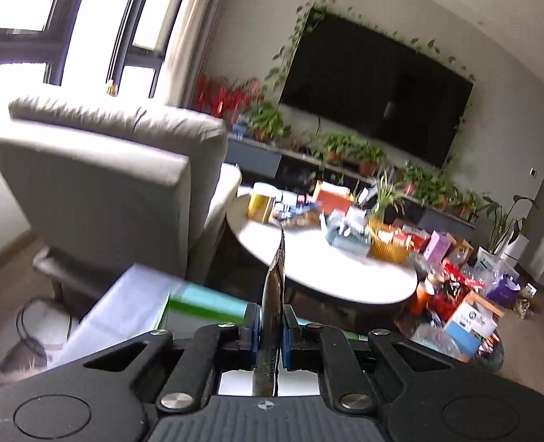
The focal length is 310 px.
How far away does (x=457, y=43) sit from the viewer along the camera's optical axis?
6.719 feet

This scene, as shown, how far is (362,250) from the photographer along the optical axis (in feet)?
3.404

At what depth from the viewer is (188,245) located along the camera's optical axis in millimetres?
802

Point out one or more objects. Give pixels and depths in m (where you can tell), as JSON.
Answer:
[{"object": "green box", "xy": [201, 308], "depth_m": 0.381}, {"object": "thin stick snack", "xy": [275, 293]}]

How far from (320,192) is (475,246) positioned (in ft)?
7.925

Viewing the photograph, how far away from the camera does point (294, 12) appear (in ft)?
6.945

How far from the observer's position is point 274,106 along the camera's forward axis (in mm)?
2442

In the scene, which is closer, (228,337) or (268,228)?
(228,337)

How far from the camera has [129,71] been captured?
1.780 m

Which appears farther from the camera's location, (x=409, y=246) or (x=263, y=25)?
(x=263, y=25)

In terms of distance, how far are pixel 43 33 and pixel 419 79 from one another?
2.649m

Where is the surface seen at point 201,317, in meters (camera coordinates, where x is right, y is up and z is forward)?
(-0.094, -0.127, 0.386)

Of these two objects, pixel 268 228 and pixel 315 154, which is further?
pixel 315 154

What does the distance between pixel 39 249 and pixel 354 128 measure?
241.4cm

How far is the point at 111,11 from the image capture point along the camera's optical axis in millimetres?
1259

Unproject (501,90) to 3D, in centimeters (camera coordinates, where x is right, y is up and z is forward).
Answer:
(221.4, 130.8, 214.9)

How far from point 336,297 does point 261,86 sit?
2097 mm

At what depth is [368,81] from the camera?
7.521 feet
